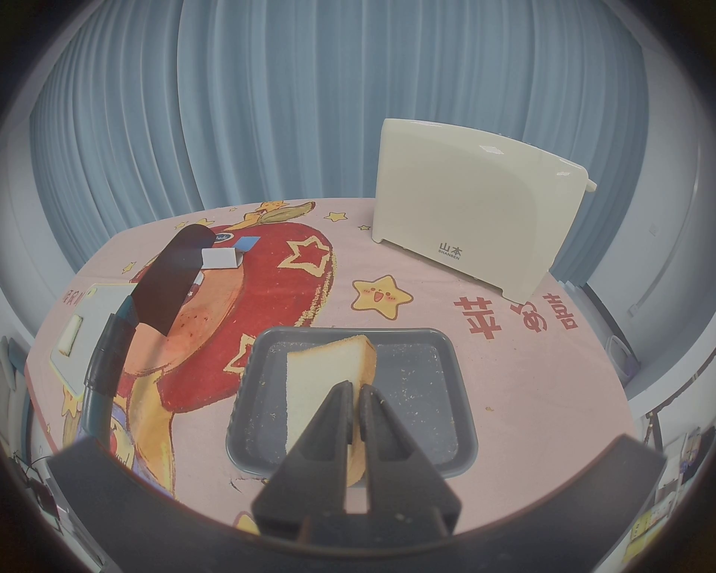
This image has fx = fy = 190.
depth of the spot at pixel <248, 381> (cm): 11.8
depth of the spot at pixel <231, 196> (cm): 83.2
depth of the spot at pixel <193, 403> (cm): 11.0
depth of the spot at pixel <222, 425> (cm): 10.3
